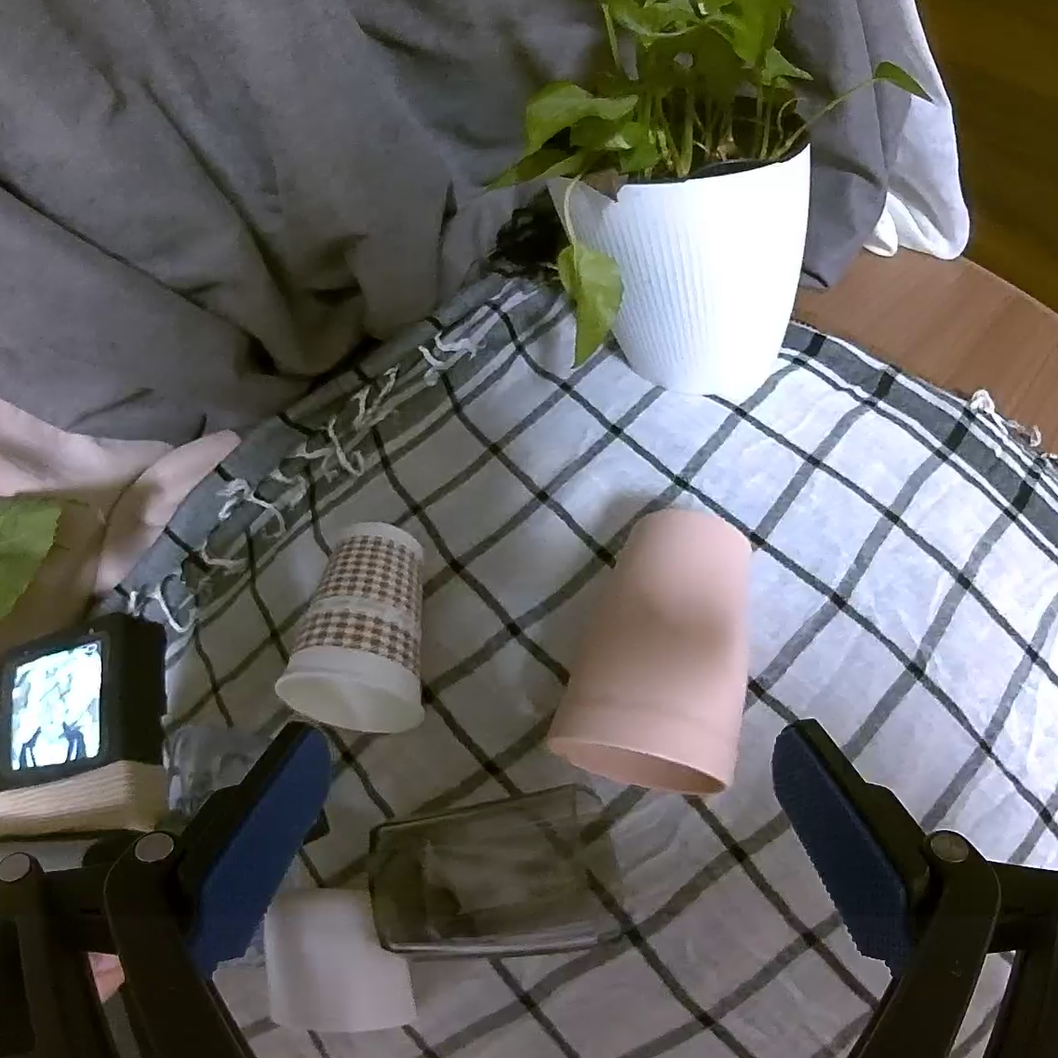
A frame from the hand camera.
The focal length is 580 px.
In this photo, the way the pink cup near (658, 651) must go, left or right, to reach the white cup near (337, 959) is left.
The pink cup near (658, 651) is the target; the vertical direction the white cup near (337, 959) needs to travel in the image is up.
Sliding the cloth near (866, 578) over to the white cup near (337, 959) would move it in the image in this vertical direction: down.
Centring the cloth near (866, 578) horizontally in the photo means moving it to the left.
